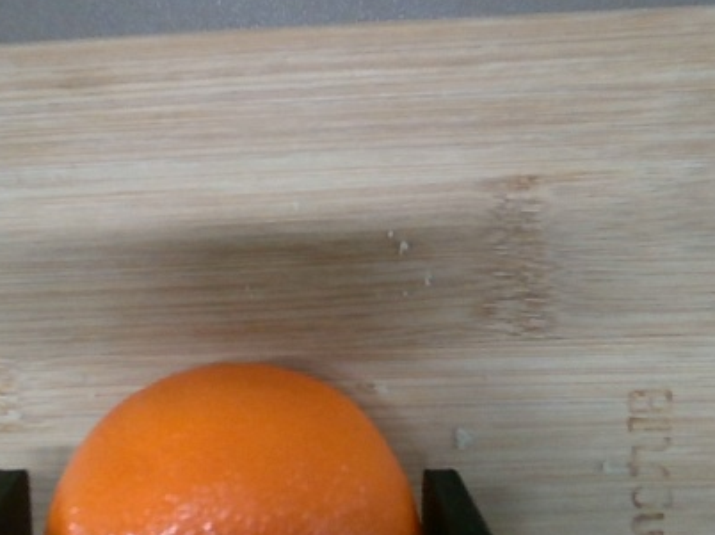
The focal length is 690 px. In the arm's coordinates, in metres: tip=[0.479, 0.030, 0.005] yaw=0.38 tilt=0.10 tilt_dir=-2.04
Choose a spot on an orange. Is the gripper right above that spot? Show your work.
Orange: pixel (235, 507)
Where the gripper would land: (227, 486)
Offset right in the image ~ 0.007 m
Offset up in the image ~ 0.021 m, ignoring height (the point only appears below the landing spot because of the viewpoint)
Image right, in the arm's axes = (cos(yaw), sin(yaw)) = (cos(0.38), sin(0.38)) = (0.929, 0.371)
Image up, in the arm's axes = (-sin(yaw), cos(yaw)) = (-0.371, 0.929)
Move = offset right * image right + offset up * image up = 0.007 * (0.929, 0.371) + 0.021 * (-0.371, 0.929) = (-0.001, 0.022) m
New position = tip + move = (0.479, 0.030) + (-0.001, 0.022) = (0.478, 0.052) m
Length of the move = sqrt((-0.001)**2 + 0.022**2) = 0.022 m
Lined up (within 0.02 m)? 0.022 >= 0.02, so no
